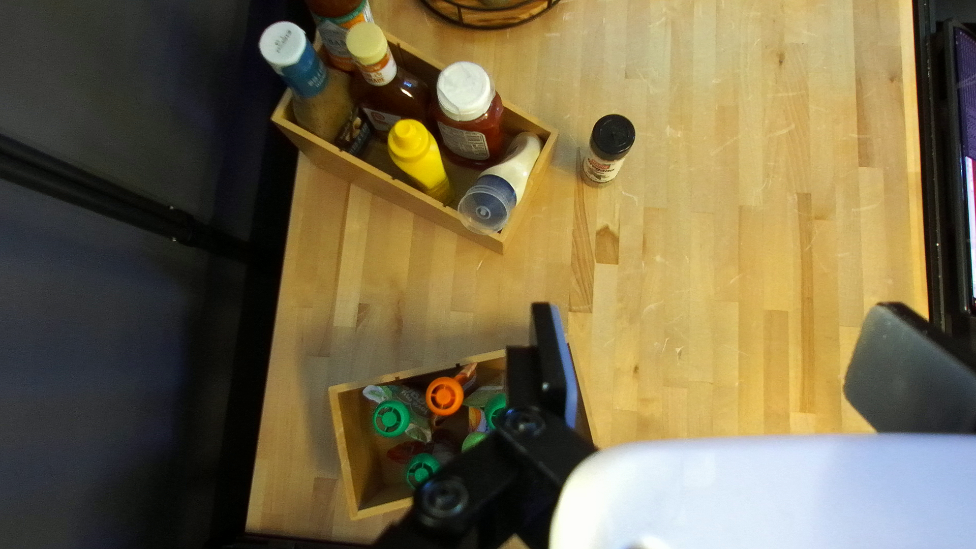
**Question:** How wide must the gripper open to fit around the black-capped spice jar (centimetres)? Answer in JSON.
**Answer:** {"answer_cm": 4.0}

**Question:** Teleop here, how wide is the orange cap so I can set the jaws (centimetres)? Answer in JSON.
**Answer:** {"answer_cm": 3.2}

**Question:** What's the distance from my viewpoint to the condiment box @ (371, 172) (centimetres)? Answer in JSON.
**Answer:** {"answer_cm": 57.2}

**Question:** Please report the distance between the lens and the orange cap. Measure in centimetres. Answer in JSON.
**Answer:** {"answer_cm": 45.8}

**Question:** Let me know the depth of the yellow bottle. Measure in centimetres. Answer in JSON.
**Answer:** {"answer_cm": 52.3}

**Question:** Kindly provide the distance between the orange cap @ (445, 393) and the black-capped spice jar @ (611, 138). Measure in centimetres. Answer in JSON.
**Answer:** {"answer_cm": 31.2}

